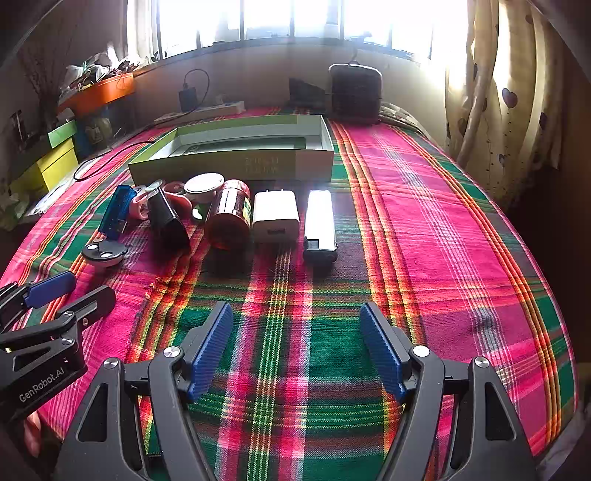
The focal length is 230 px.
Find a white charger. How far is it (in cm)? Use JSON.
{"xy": [275, 216], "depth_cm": 15.4}
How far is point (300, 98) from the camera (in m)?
0.533
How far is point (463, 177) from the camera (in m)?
0.268
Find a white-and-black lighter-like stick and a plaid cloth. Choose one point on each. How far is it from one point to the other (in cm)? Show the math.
White-and-black lighter-like stick: pixel (319, 225), depth ≈ 16.4 cm
Plaid cloth: pixel (424, 229), depth ≈ 17.7 cm
Difference in the image plane ≈ 9.7 cm
Depth difference = 17.7 - 16.4 = 1.3 cm
Total distance = sqrt(difference in the image plane^2 + depth difference^2) = sqrt(9.7^2 + 1.3^2) = 9.8 cm
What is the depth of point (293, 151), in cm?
20.6
